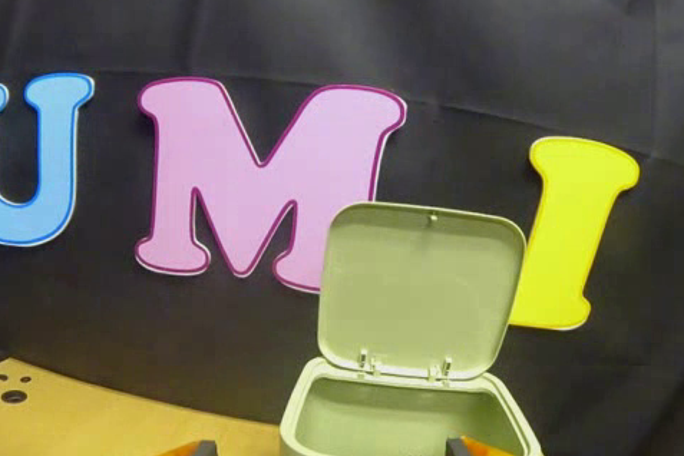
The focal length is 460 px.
Input: Looking at the lid @ (422, 263), how wide is it, in centimeters?
Output: 19.1
Input: Estimate depth: the lid @ (422, 263). Measure in centimeters.
Output: 42.9
